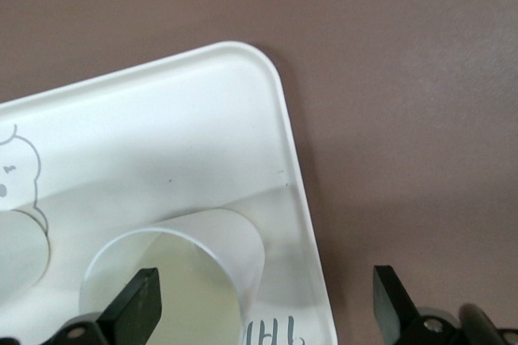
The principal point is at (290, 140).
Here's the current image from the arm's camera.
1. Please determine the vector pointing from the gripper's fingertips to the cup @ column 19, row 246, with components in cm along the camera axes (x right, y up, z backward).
[-17.9, -1.4, -8.7]
